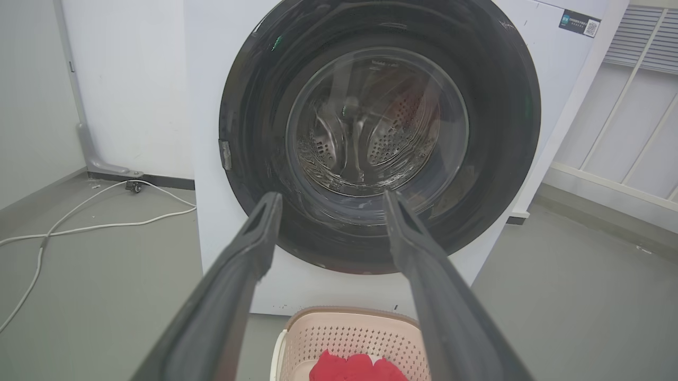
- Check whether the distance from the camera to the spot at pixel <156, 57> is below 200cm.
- yes
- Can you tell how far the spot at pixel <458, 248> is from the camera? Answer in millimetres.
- Looks like 470mm.
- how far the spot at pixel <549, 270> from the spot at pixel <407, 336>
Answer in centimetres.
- I'd say 79.3cm.
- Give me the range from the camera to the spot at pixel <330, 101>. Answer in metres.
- Somewhere near 0.430m.
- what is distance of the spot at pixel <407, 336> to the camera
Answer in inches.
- Around 20.9in.
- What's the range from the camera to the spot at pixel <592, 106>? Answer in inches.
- About 55.8in from the camera.
